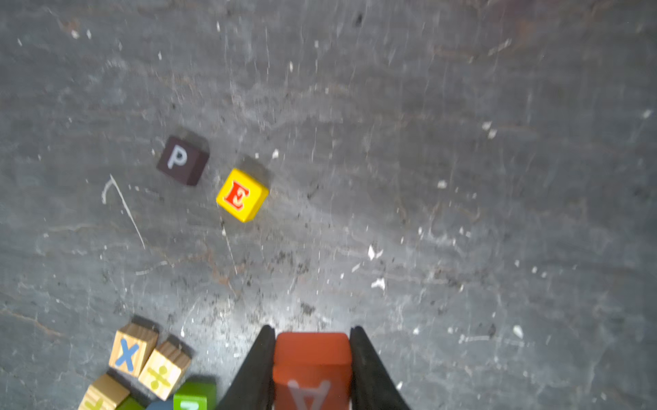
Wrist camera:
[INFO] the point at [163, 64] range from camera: 200 mm
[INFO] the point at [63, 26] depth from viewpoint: 208 mm
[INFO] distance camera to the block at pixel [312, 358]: 82 mm
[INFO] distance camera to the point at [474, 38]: 178 mm
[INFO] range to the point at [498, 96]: 178 mm
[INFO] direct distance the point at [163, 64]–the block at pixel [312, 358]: 243 mm
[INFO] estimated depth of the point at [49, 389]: 218 mm
